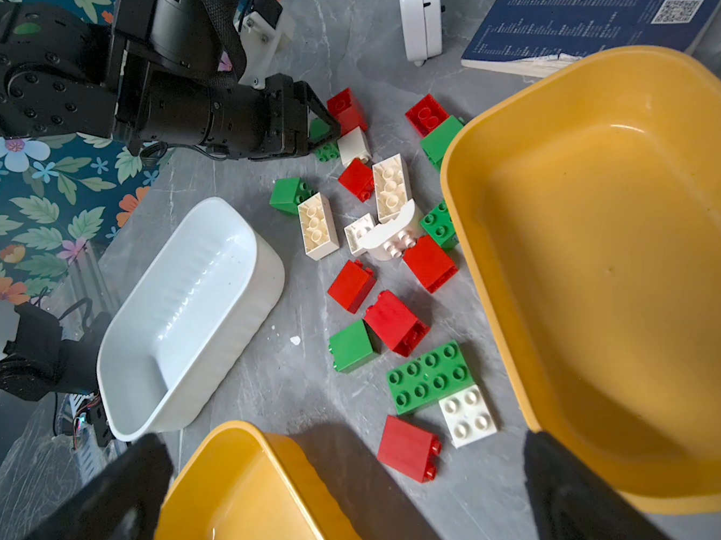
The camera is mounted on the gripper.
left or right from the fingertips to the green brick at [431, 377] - right
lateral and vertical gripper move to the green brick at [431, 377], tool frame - 72 millimetres right / 121 millimetres down
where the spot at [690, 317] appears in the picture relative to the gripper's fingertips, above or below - above
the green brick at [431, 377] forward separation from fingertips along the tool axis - 141 millimetres
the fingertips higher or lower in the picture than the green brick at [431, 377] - lower
